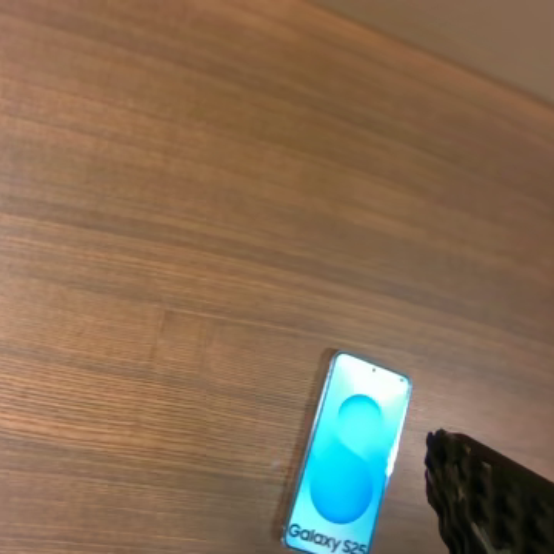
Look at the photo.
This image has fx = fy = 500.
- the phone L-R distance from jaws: 10.8 cm right
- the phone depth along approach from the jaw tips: 20.5 cm
